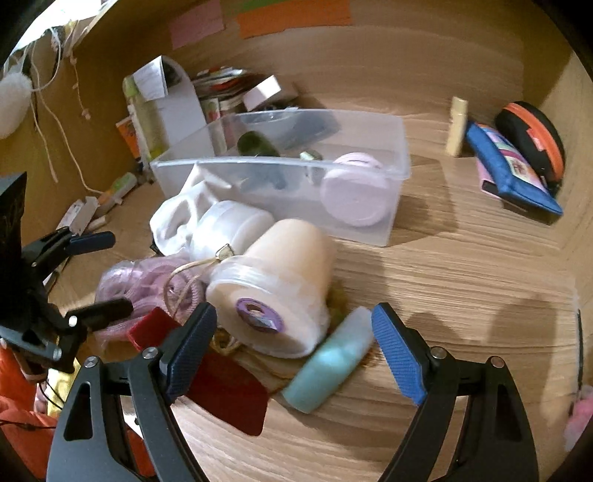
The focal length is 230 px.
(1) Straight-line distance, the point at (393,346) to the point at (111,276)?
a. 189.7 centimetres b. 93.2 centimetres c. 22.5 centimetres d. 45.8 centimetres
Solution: c.
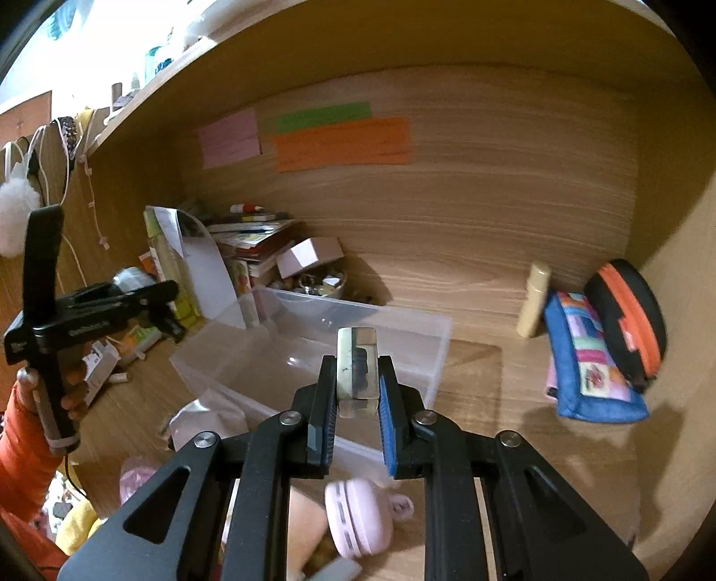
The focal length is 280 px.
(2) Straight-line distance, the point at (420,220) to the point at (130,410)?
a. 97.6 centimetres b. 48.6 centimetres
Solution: b.
